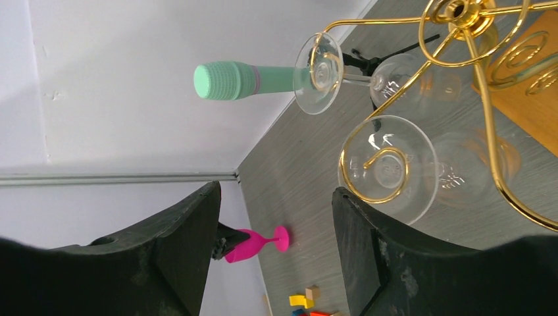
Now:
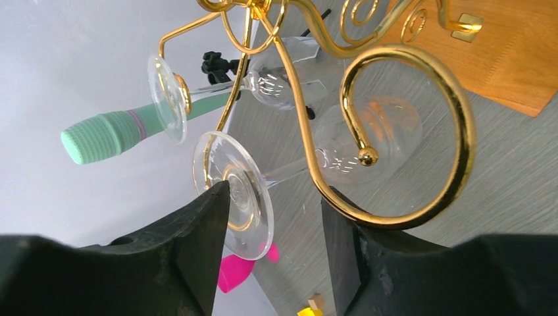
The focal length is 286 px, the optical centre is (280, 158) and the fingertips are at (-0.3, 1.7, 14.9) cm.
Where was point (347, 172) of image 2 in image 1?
[449, 189]
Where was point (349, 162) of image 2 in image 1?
[455, 181]
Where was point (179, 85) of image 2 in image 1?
[339, 66]
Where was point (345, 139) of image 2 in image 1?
[460, 161]
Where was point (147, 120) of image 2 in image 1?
[264, 79]
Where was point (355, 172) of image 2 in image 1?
[456, 191]
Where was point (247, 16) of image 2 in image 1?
[449, 34]
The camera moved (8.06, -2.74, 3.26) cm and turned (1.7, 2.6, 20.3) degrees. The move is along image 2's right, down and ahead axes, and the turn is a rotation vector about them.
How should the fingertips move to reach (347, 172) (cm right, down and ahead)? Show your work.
In image 1: (449, 189)
Lens distortion: small
With the camera's turn undone = (449, 189) rotated by (-1.7, -2.6, -20.3) degrees = (434, 140)
Shift in x = 434 - 347 = 87 px
Pixels from centre = 434 - 280 = 154 px
Depth = (focal length · move right - pixels from centre · move ahead) / shift = (286 · 8.06 - 154 · 3.26) / 87 = (2305.16 - 502.04) / 87 = 1803.12 / 87 = 20.7 cm
Right of the camera = (x - centre x) · depth / focal length = (347 - 280) · 20.7 / 286 = 4.8 cm
Down from the camera = (y - centre y) · depth / focal length = (172 - 158) · 20.7 / 286 = 1.0 cm
From the fingertips = (right, down, depth) - fingertips = (4.8, 1.0, 20.7) - (-0.3, 1.7, 14.9) = (5.1, -0.7, 5.8) cm
Between the fingers? no
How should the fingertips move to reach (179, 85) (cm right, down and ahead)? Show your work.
In image 1: (339, 66)
Lens distortion: small
With the camera's turn undone = (339, 66) rotated by (-1.7, -2.6, -20.3) degrees = (292, 63)
Shift in x = 292 - 179 = 113 px
Pixels from centre = 292 - 280 = 12 px
Depth = (focal length · move right - pixels from centre · move ahead) / shift = (286 · 8.06 - 12 · 3.26) / 113 = (2305.16 - 39.12) / 113 = 2266.04 / 113 = 20.1 cm
Right of the camera = (x - centre x) · depth / focal length = (179 - 280) · 20.1 / 286 = -7.1 cm
Down from the camera = (y - centre y) · depth / focal length = (85 - 158) · 20.1 / 286 = -5.1 cm
From the fingertips = (right, down, depth) - fingertips = (-7.1, -5.1, 20.1) - (-0.3, 1.7, 14.9) = (-6.8, -6.8, 5.2) cm
Between the fingers? no
